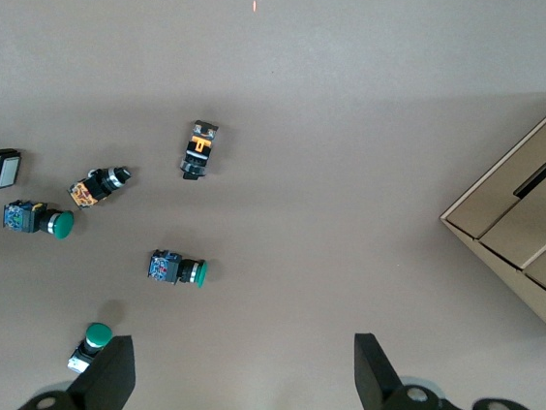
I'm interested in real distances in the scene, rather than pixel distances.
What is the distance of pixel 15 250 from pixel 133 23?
36.0 cm

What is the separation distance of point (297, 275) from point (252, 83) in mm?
285

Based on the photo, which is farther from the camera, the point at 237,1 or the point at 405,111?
the point at 405,111

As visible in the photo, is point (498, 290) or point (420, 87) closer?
point (420, 87)

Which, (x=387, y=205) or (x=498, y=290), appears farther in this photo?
(x=498, y=290)

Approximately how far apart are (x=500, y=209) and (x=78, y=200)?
541 mm

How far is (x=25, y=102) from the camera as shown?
1.549 ft

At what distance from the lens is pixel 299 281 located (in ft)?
1.879

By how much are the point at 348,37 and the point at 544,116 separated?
296mm

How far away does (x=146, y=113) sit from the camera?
485mm

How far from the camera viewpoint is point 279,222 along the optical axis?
0.541 m

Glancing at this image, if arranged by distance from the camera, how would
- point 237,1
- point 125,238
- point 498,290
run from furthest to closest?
point 498,290
point 125,238
point 237,1

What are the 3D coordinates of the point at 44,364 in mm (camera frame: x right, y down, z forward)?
(-370, 258, 596)

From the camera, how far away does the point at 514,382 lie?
0.657 meters

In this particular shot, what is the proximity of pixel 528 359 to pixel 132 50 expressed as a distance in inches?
30.97

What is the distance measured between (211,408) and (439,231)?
0.479 metres

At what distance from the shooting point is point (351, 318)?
1.962ft

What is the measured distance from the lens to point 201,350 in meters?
0.603

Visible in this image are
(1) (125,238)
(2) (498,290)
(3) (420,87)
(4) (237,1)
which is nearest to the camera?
(4) (237,1)

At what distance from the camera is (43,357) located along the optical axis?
0.591 metres

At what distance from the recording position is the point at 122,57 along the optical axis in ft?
1.518

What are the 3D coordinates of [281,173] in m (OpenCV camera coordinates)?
(0.011, -0.044, 0.519)

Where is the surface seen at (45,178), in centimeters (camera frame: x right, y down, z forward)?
(-31.1, -3.6, 50.4)
